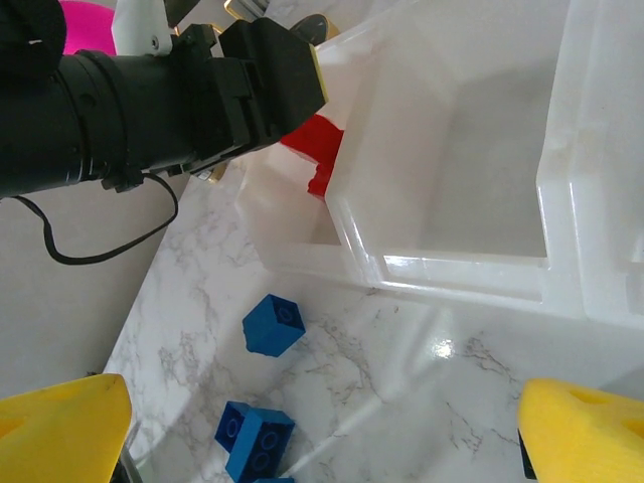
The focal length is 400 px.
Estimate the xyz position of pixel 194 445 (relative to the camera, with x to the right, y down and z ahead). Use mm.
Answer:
(-122, 193, 378)

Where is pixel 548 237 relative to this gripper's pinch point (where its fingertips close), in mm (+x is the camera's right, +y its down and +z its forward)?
(90, -39, 64)

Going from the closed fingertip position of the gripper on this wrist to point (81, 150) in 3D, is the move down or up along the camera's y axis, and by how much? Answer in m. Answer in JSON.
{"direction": "up", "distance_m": 0.076}

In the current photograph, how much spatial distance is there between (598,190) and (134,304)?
0.638 metres

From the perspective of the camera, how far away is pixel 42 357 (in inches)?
24.22

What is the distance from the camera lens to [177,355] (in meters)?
0.465

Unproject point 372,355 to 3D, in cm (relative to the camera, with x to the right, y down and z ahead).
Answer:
(3.5, 7.6, 27.1)

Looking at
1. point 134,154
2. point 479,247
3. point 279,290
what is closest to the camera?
point 134,154

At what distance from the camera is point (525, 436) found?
0.302 feet

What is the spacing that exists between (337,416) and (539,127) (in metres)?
0.228

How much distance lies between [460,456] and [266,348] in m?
0.169

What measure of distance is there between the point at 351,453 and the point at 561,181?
20.5 cm

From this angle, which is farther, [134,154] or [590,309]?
[134,154]

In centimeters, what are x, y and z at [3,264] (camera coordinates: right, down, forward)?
(-45.8, 2.8, 56.5)

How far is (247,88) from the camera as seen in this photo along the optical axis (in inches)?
7.78

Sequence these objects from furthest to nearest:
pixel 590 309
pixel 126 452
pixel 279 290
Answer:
pixel 126 452 > pixel 279 290 > pixel 590 309

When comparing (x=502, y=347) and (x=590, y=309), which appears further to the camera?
(x=502, y=347)

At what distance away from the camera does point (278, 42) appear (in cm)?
20.7

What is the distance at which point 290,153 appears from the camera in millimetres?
345

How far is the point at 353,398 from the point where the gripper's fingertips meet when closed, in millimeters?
189

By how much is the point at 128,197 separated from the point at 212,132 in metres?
0.532

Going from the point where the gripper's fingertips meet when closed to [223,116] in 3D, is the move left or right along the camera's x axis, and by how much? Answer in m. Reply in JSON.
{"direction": "left", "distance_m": 0.047}

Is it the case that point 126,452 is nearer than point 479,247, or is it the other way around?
point 479,247

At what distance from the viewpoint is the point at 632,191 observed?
0.174 metres

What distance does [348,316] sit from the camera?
29.8 cm

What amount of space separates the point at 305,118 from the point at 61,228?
0.552 metres

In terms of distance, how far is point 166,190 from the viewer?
69.3 centimetres
